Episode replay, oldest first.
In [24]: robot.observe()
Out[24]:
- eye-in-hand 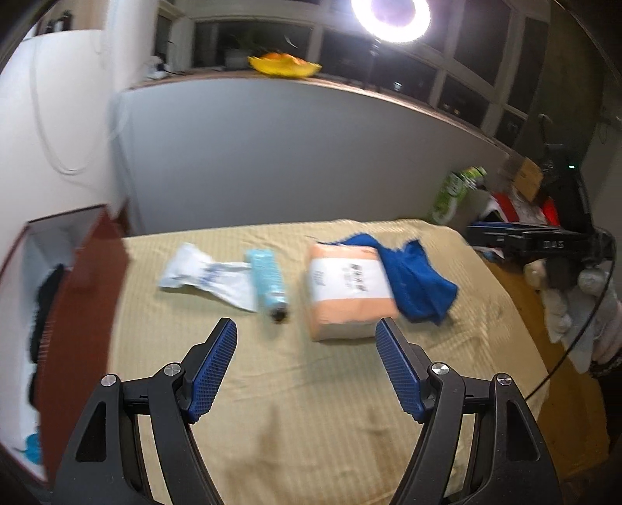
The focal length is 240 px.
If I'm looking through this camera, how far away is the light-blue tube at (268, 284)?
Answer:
10.3 inches
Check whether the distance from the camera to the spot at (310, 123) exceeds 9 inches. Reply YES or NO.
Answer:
YES
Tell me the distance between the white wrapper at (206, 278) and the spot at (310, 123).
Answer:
19.7 inches
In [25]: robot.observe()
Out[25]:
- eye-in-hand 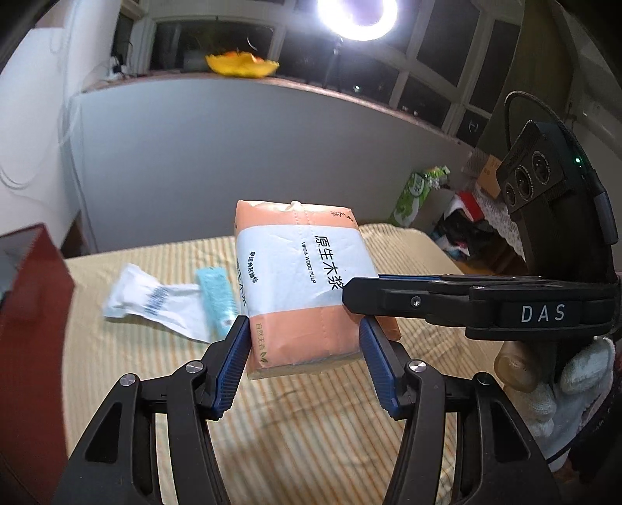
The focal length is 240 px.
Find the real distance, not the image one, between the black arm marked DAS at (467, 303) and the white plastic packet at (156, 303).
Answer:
9.7 inches
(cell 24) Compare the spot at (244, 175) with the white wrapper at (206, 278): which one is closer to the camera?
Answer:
the white wrapper at (206, 278)
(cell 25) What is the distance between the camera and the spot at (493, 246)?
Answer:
41.6 inches
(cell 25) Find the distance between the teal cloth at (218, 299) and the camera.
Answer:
8.9 inches
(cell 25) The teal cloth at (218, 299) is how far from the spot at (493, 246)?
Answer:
56.0 inches
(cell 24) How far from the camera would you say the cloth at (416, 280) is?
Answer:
10.6 inches
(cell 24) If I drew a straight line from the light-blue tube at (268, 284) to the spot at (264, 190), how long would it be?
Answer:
19.1 inches
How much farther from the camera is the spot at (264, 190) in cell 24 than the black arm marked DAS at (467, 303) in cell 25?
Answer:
24.0 inches
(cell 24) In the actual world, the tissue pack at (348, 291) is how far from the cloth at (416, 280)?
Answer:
3.9 inches
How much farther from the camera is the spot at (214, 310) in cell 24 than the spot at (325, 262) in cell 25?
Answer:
4.4 inches
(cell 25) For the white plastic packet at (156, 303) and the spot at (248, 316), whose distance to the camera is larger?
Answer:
the white plastic packet at (156, 303)
